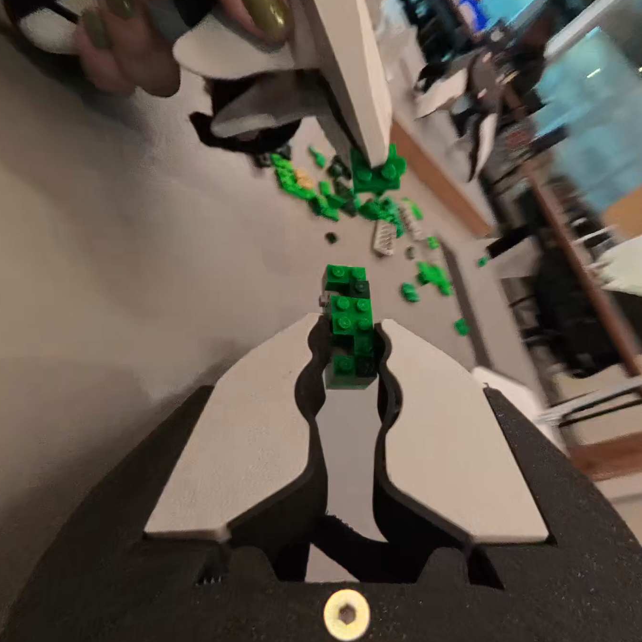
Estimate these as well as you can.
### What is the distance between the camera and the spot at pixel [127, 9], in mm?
~145 mm

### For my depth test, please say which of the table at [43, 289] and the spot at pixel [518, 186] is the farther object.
The spot at pixel [518, 186]

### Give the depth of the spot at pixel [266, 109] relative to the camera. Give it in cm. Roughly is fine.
~16 cm

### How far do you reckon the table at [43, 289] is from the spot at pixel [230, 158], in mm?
~142 mm

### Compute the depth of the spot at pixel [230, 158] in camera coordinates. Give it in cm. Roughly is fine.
~24 cm

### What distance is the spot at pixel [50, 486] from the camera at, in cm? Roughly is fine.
~10 cm

